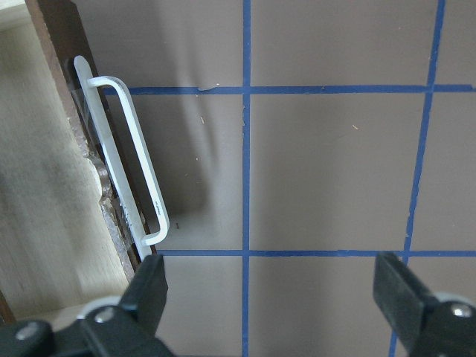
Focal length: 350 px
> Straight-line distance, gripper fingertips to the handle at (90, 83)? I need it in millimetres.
239 millimetres
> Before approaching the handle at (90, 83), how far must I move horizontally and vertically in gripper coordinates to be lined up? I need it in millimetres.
150 millimetres left, then 89 millimetres up
